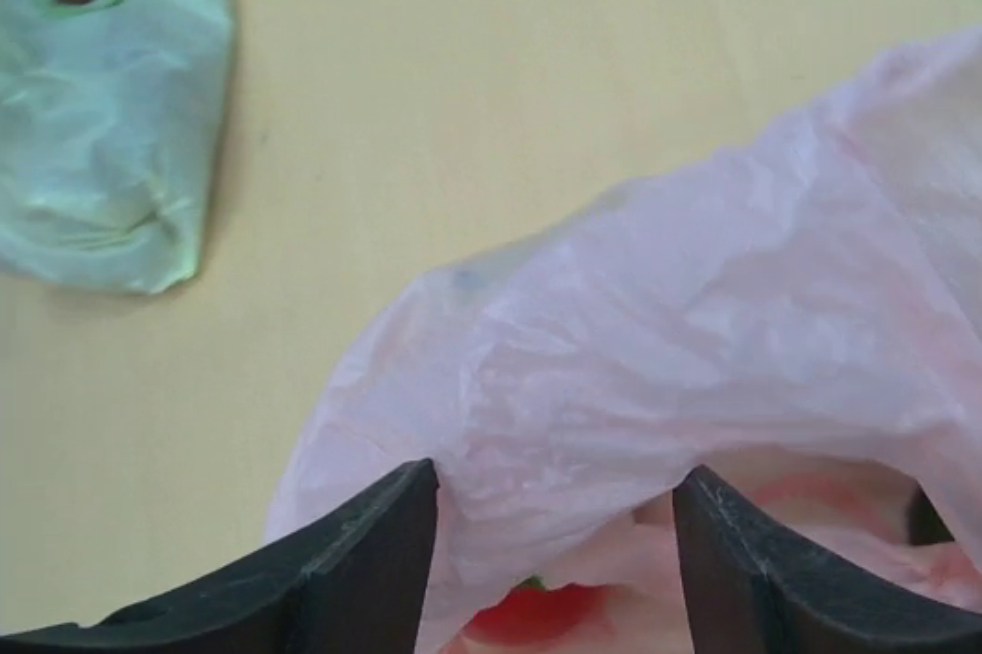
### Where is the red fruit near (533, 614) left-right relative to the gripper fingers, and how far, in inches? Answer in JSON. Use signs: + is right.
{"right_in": -0.5}

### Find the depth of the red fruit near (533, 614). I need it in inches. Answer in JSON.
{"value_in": 10.8}

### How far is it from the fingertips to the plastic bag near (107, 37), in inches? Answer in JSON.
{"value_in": 15.6}

